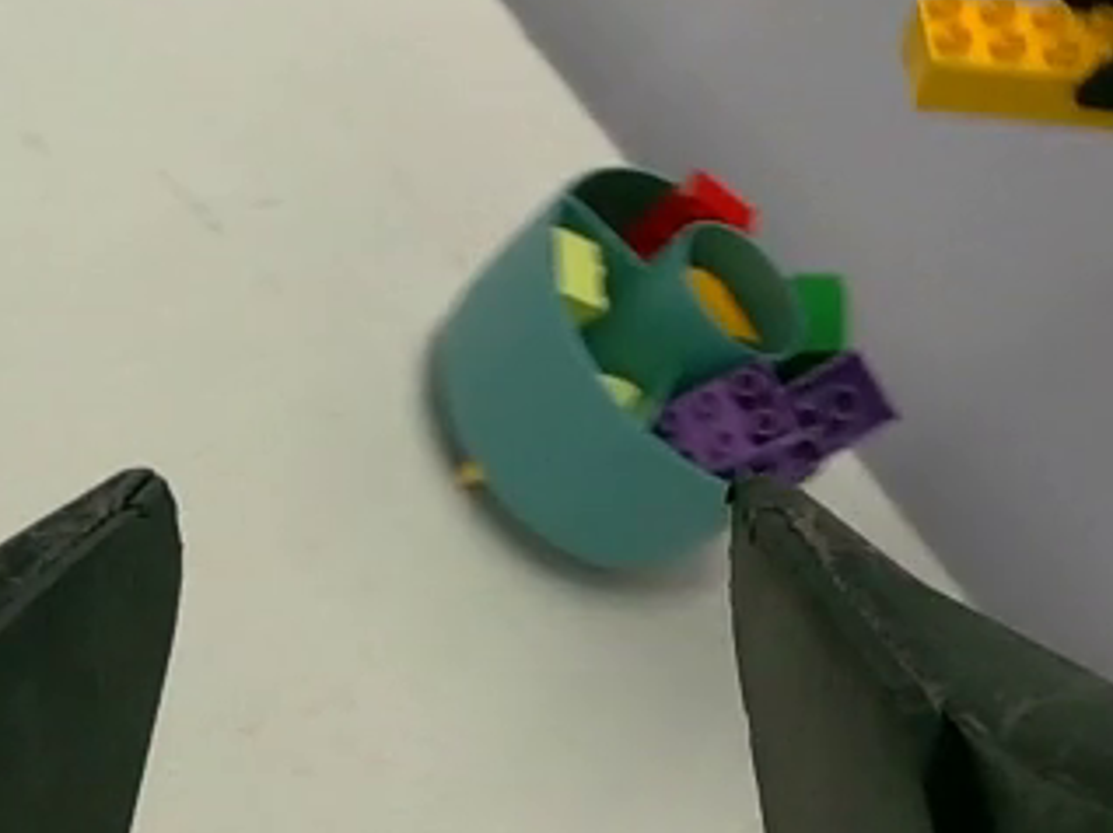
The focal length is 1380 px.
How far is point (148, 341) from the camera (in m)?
0.494
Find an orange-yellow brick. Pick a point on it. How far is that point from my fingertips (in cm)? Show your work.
Where the fingertips would meet: at (449, 504), depth ≈ 14.9 cm
Orange-yellow brick: at (1002, 57), depth ≈ 39.4 cm
Ahead = object depth - fingertip depth = 39.4 - 14.9 = 24.5 cm
Right of the fingertips ≈ 15.0 cm
Down from the fingertips ≈ -10.1 cm
Distance = √(ahead² + right² + down²) = √(24.5² + 15.0² + (-10.1)²) = 30.5 cm
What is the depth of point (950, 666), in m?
0.091
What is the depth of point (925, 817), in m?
0.080
